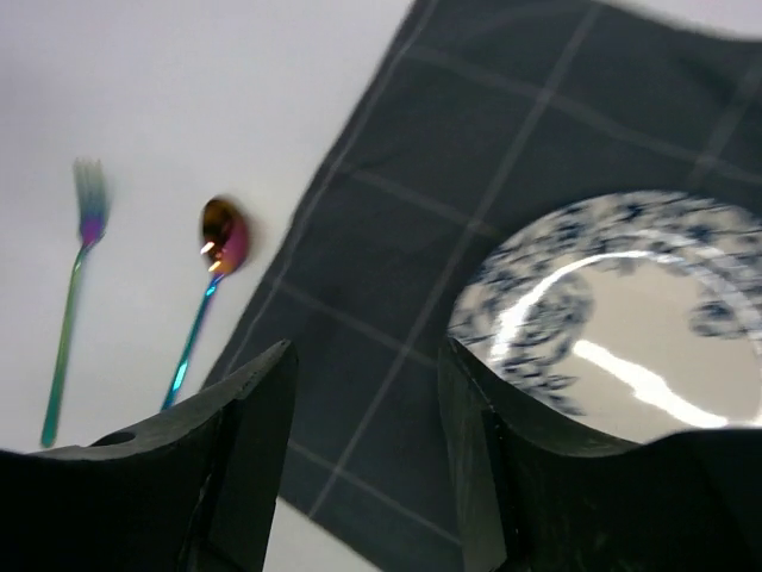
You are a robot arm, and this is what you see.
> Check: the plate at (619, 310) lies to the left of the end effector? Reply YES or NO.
NO
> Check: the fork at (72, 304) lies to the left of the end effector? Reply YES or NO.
YES
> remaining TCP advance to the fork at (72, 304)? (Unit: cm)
It's 13.5cm.
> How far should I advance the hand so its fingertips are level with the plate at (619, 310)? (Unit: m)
0.082m.
